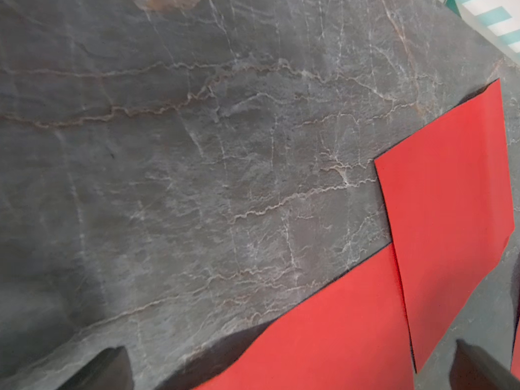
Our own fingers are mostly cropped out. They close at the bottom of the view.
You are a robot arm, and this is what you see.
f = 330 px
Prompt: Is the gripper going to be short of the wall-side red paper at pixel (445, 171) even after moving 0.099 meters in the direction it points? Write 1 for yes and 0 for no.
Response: 1

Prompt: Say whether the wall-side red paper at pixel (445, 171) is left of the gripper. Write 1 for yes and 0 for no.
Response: 0

